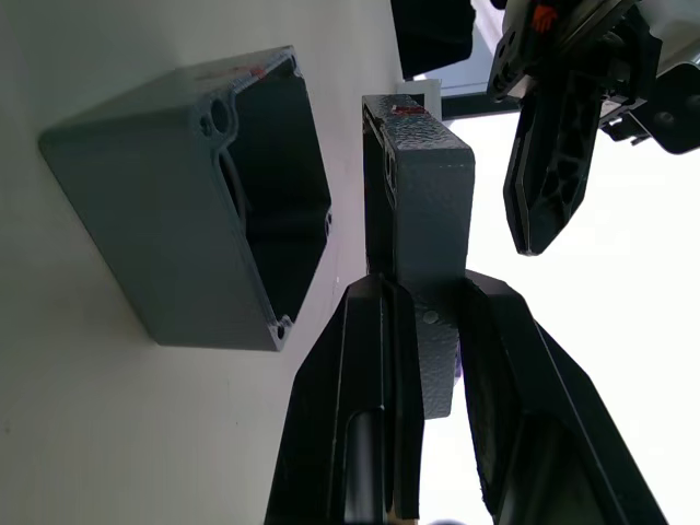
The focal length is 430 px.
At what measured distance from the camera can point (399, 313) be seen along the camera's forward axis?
0.078 meters

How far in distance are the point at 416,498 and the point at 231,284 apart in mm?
64

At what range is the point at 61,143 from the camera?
0.297 ft

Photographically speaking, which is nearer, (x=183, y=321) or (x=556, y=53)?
(x=183, y=321)

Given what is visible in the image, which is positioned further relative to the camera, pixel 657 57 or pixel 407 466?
pixel 657 57

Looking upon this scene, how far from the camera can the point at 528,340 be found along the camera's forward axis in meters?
0.067

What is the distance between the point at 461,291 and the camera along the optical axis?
0.091 m

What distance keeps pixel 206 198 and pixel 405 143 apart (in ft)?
0.144

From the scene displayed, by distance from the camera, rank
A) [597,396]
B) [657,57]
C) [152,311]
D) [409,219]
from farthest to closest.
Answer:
[657,57] > [152,311] > [409,219] > [597,396]

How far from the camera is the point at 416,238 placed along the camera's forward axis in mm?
87

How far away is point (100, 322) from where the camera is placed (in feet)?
0.334

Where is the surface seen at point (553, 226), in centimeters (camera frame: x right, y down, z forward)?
(7.9, -1.2, 16.8)

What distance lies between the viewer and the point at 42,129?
9.0 centimetres

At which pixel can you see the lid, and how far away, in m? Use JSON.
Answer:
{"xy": [429, 207], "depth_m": 0.084}

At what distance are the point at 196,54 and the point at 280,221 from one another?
0.215 feet

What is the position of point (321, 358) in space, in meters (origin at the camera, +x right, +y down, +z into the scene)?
(-0.005, 0.016, 0.070)

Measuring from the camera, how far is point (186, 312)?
0.114 m
